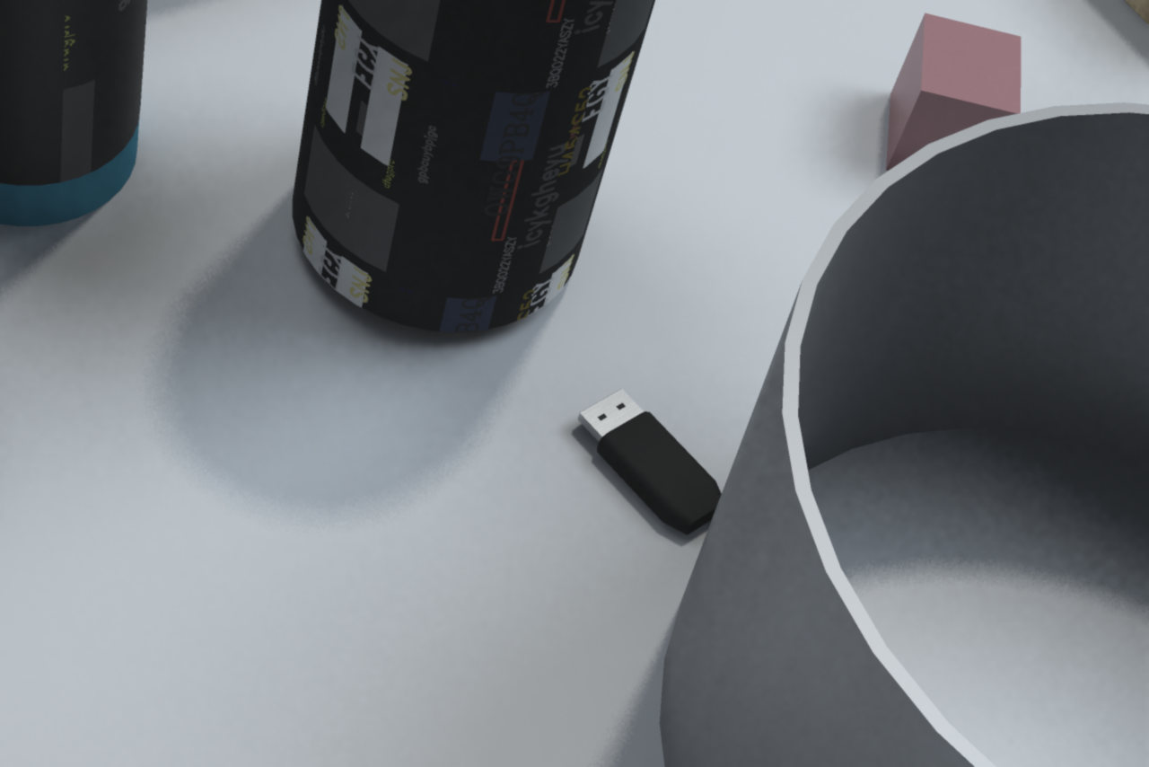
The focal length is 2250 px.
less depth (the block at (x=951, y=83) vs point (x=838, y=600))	Point (x=838, y=600).
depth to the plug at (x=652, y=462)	54 centimeters.
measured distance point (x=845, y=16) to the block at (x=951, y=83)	7 centimeters.
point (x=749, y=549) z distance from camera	44 centimeters.
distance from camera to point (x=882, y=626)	53 centimeters.
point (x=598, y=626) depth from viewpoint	52 centimeters.
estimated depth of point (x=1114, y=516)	56 centimeters.
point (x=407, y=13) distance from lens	48 centimeters.
